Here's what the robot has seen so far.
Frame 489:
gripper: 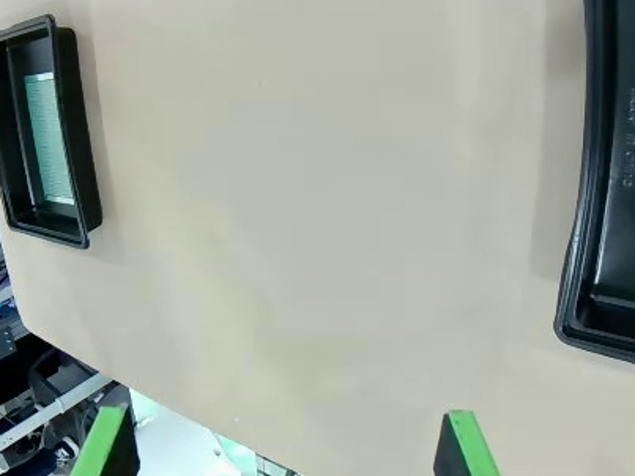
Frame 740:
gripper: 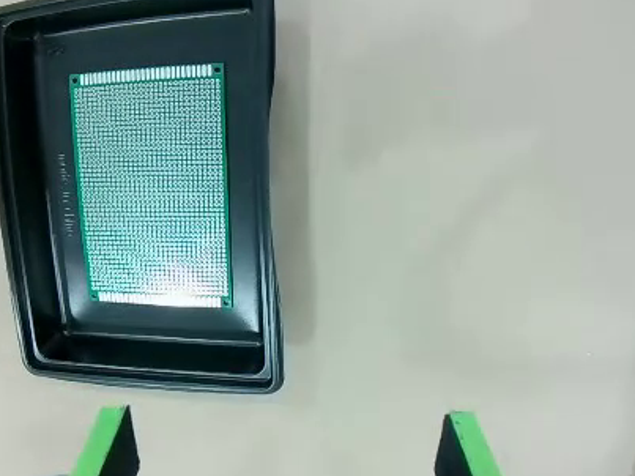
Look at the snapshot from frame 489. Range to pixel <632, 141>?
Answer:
22.0cm
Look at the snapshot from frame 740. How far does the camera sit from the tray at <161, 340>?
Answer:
28.6cm
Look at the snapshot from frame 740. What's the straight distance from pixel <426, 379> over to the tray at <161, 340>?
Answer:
14.0cm
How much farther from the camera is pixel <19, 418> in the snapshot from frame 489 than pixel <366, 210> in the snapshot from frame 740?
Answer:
207.1cm
